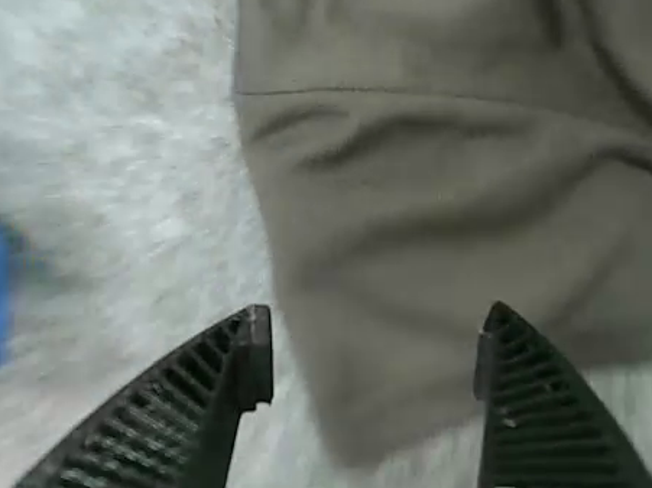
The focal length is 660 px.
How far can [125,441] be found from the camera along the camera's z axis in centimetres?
9.2

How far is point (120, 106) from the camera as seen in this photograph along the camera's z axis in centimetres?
15.9

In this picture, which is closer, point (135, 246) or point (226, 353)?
point (226, 353)

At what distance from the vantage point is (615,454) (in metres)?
0.09

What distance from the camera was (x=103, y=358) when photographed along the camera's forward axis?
163 mm

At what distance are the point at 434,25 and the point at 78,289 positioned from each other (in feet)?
0.36

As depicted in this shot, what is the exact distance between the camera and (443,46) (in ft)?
0.55

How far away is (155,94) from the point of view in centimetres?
16.0

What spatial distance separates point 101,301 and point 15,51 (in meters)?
0.06

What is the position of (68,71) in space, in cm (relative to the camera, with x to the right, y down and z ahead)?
(-6.3, -4.2, 15.7)

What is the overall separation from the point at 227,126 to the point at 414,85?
0.05 metres

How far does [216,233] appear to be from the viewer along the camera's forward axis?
16.4 cm

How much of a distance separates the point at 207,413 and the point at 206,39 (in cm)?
9.9

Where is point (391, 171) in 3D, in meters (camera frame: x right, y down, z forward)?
(0.017, -0.019, 0.169)

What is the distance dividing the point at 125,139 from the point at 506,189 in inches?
3.84

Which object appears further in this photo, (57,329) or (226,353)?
(57,329)

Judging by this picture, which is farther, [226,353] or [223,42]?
[223,42]

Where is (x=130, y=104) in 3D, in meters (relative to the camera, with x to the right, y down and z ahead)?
(-0.048, -0.034, 0.159)

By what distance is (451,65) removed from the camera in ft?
0.56

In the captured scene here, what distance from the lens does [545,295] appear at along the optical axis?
6.95 inches

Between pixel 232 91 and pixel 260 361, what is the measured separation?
0.07 meters
